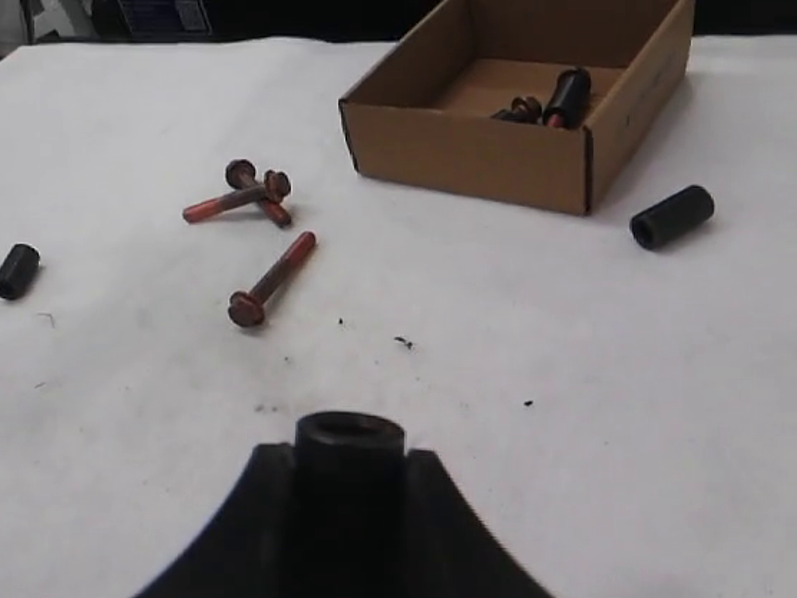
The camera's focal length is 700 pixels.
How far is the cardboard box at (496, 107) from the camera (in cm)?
40.0
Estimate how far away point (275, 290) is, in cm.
37.5
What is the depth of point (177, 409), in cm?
33.1
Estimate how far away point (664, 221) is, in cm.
32.6
